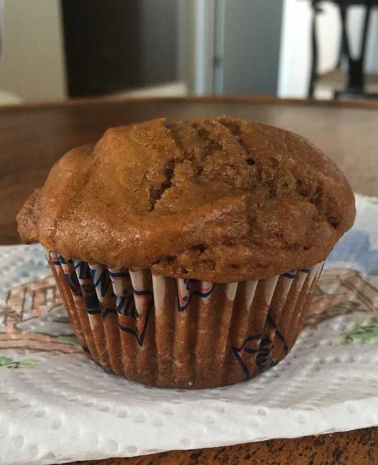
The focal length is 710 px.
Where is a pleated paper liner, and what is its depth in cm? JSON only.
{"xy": [183, 321], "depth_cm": 17.0}
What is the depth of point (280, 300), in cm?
17.5
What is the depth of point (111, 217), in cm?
16.0
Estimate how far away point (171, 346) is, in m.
0.18
